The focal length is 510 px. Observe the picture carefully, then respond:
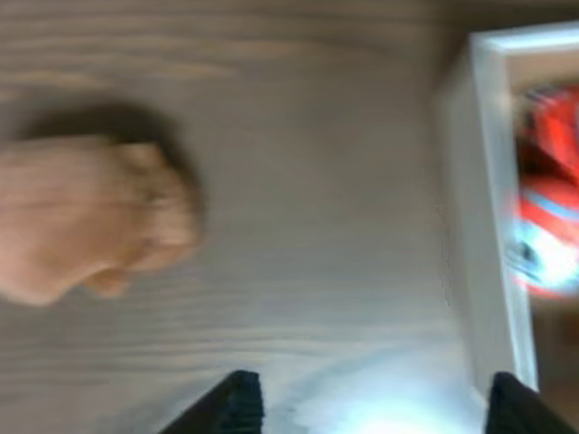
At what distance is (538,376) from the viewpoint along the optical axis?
299 millimetres

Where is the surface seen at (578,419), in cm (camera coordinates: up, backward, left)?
(-10.8, -25.2, -15.3)

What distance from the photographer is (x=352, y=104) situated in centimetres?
31.8

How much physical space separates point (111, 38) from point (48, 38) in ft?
0.126

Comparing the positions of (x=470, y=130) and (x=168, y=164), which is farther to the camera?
(x=168, y=164)

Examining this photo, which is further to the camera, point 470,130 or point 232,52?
point 232,52

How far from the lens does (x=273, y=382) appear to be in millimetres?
320

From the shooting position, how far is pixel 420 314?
311 millimetres

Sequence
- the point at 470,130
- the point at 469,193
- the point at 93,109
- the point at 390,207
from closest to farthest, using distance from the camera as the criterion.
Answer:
the point at 470,130, the point at 469,193, the point at 390,207, the point at 93,109

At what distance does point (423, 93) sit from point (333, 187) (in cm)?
8.2

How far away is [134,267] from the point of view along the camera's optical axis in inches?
10.88

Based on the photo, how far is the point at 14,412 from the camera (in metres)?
0.335

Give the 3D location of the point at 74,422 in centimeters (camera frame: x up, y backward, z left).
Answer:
(-12.5, -33.2, 12.9)

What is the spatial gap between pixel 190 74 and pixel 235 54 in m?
0.031

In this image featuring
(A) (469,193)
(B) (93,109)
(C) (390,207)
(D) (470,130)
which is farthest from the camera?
(B) (93,109)

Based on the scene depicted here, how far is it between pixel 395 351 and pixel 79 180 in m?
0.199

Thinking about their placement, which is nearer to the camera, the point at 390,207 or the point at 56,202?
the point at 56,202

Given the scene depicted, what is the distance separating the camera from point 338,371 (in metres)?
0.316

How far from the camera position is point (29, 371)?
0.335 meters

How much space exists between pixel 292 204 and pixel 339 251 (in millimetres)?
41

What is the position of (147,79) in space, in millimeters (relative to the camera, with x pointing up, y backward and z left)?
(85, -332, 86)

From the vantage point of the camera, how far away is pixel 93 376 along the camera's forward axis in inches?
13.03

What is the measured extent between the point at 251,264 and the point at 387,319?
0.091 metres
